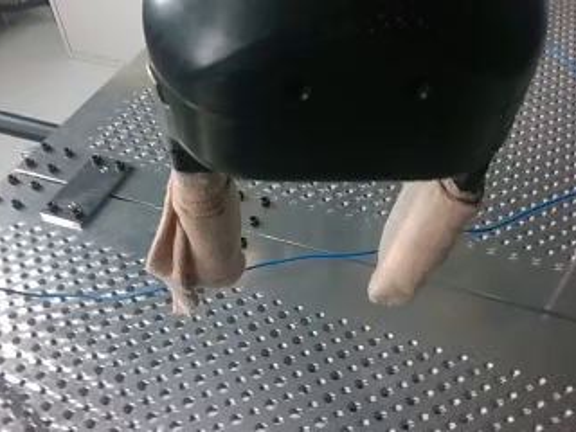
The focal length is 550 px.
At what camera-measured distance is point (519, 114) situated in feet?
2.207

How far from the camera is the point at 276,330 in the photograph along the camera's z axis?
461 mm

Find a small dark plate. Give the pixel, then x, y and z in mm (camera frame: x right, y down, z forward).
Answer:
(87, 189), at (-213, -28, 581)

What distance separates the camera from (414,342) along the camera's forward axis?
0.452m

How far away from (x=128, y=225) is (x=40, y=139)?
0.840 feet

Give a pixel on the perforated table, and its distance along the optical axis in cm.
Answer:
[301, 378], 42.7 cm

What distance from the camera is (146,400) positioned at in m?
0.420

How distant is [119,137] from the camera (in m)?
0.652

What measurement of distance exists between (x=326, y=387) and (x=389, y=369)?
0.055m

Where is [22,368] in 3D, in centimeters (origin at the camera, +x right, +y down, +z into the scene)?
(-21.6, 12.4, 44.1)

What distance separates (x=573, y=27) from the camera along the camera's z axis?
821 mm

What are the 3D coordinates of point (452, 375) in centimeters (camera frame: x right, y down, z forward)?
(12.9, 12.5, 42.8)

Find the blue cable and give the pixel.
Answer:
(310,256)

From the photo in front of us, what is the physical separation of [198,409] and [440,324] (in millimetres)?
210

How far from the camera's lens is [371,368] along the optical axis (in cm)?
43.4

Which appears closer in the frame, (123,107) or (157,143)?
(157,143)

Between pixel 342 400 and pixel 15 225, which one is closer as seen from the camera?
pixel 342 400

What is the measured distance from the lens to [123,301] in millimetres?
483

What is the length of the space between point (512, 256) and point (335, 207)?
0.572ft

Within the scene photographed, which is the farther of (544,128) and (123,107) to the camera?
(123,107)
